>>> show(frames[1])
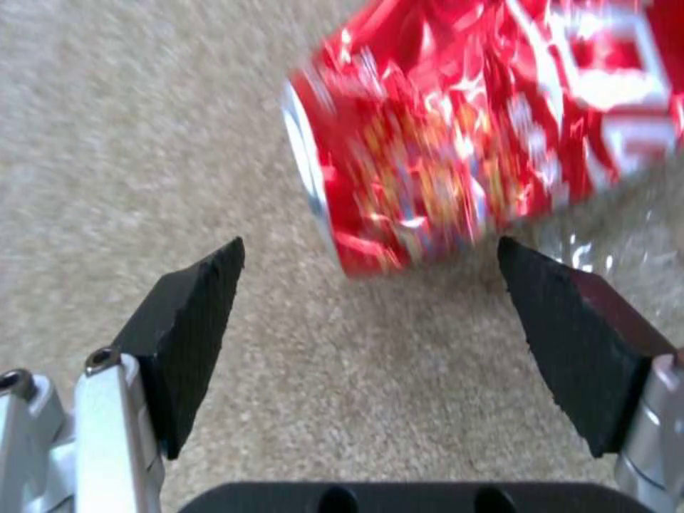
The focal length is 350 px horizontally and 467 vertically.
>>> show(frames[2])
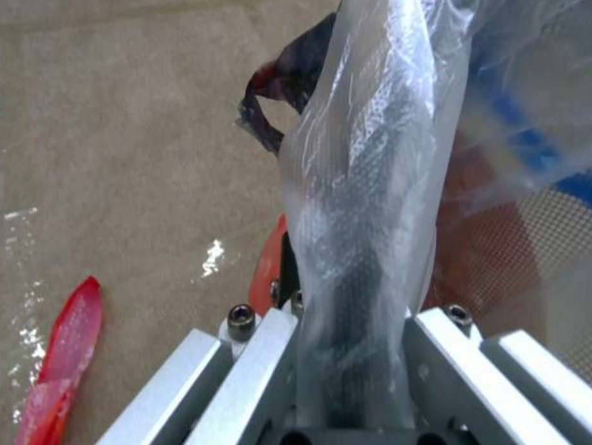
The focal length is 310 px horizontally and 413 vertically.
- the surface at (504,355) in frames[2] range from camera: 7.6 centimeters
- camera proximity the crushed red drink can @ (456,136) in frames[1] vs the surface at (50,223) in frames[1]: the crushed red drink can @ (456,136) in frames[1]
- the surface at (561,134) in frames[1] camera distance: 10.1 centimeters
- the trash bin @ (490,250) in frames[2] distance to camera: 20.6 centimeters
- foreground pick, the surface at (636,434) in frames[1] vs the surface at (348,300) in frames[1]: the surface at (636,434) in frames[1]
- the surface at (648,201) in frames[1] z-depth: 12.7 centimeters
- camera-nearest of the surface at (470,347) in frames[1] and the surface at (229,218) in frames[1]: the surface at (470,347) in frames[1]
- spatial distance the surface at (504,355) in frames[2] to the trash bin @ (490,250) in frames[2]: 15.2 centimeters
